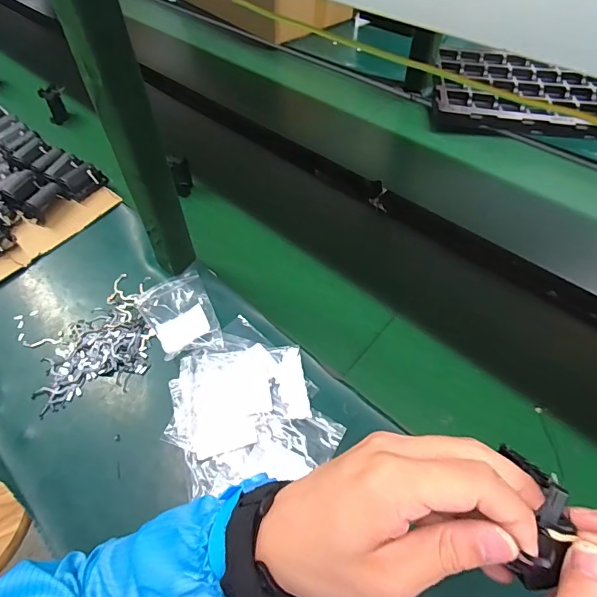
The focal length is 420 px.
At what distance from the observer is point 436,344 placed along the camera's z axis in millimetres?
578

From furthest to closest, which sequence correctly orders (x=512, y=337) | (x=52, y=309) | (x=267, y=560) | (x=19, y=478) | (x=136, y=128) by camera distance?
(x=512, y=337), (x=52, y=309), (x=19, y=478), (x=136, y=128), (x=267, y=560)

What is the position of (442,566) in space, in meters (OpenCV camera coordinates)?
(0.067, 0.126, 0.212)

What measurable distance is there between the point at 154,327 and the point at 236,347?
0.117 m

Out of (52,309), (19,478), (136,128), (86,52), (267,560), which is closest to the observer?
(267,560)

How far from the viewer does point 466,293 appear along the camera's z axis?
2.282 ft

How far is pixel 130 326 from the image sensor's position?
0.575 meters

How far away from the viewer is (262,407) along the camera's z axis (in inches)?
19.93

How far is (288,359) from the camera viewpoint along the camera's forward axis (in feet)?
1.788

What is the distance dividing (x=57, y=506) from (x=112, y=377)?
0.485ft

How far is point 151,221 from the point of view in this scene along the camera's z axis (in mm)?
528

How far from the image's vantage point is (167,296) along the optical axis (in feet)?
1.965

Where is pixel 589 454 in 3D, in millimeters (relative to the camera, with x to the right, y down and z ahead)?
(318, 169, 492)

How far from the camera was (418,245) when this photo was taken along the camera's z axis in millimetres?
719

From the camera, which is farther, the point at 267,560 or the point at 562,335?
the point at 562,335

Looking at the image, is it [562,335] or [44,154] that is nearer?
[562,335]

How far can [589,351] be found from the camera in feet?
2.074

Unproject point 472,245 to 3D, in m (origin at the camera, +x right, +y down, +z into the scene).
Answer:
(0.280, -0.088, 0.688)

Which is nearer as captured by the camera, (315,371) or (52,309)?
(315,371)

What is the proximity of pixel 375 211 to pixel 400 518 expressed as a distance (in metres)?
0.591

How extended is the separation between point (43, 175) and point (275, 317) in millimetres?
487

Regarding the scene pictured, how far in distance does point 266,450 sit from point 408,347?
22.8 centimetres

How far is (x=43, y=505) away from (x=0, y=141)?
0.659 metres
